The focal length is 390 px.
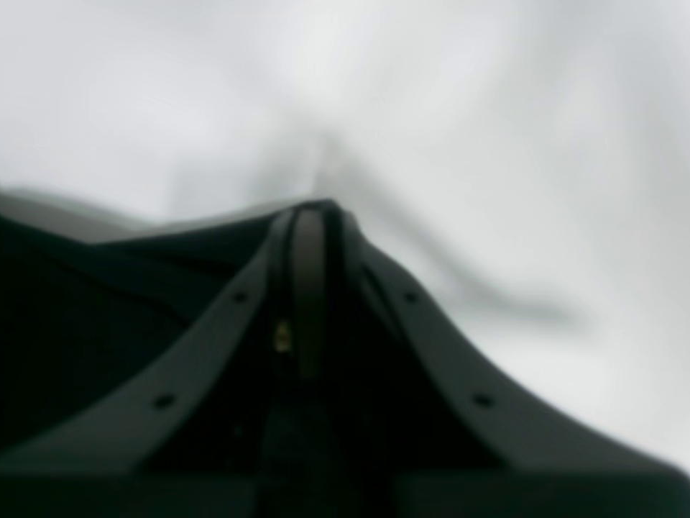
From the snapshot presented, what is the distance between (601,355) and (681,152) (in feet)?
0.249

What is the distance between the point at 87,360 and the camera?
0.139 meters

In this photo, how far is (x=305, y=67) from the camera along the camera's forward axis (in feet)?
0.453

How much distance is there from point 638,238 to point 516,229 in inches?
1.68

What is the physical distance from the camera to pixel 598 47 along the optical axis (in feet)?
0.450

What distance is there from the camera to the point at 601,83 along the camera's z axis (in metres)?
0.137

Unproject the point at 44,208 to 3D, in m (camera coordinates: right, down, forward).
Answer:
(-0.119, -0.020, 0.150)

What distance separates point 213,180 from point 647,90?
15.4cm

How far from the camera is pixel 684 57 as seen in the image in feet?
0.449

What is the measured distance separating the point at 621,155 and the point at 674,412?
95mm

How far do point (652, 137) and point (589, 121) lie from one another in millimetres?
23

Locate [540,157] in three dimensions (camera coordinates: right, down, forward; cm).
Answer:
(6.8, -3.5, 14.0)

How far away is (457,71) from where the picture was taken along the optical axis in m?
0.137

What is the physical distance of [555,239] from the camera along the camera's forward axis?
14.3 centimetres

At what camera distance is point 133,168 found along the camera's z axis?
146mm

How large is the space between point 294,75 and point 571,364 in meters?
0.145

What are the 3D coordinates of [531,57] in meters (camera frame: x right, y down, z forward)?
(0.063, -0.069, 0.136)

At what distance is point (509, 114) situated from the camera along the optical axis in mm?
138
